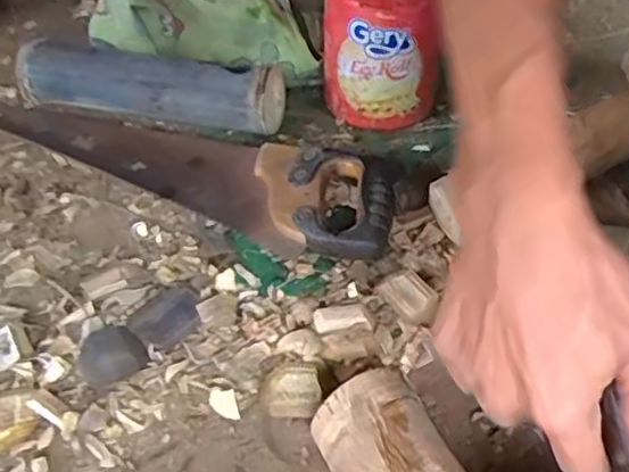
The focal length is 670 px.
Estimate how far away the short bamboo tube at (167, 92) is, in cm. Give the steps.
Edges: (15, 70), (284, 102)
Real size ~ 30.0 cm
Size in pixels = sqrt((284 - 15)**2 + (102 - 70)**2) = 271 px
Distance from the camera = focal length * real size / size in pixels = 670 * 30.0 / 271 = 74.2 cm
